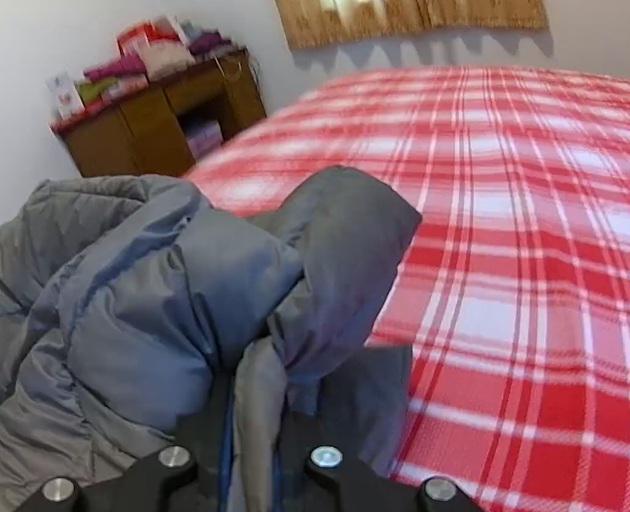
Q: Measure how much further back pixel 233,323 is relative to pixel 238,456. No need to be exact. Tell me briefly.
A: 26 mm.
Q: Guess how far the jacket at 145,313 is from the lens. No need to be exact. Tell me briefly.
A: Roughly 105 mm from the viewpoint.
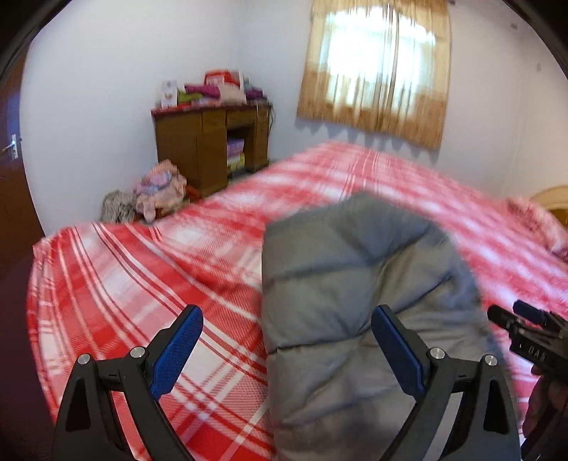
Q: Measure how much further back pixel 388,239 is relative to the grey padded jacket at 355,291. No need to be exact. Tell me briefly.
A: 29 mm.
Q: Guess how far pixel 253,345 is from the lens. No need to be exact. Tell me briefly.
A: Roughly 211 mm from the viewpoint.
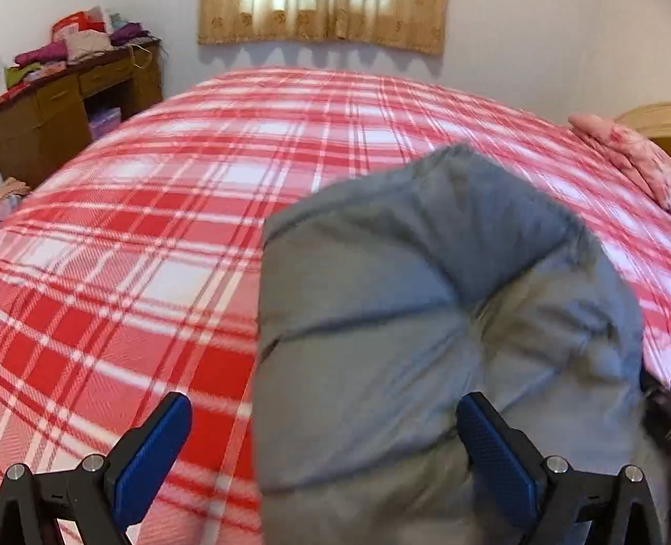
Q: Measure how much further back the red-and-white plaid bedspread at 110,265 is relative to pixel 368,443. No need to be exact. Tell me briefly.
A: 132 mm.
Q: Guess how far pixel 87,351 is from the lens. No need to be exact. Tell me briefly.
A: Roughly 165 mm from the viewpoint.
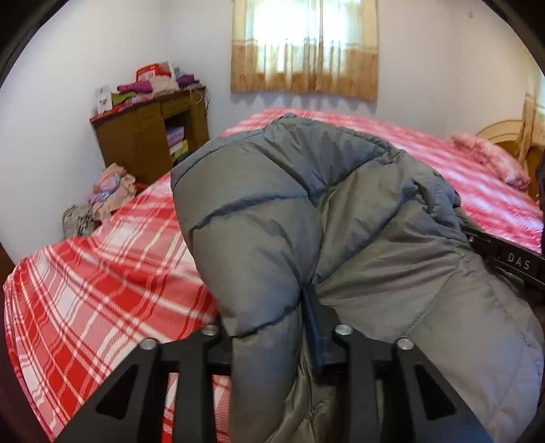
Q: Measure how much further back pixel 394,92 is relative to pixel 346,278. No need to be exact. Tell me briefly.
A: 1386 mm.
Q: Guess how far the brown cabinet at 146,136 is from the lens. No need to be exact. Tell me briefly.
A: Roughly 1239 mm from the viewpoint.
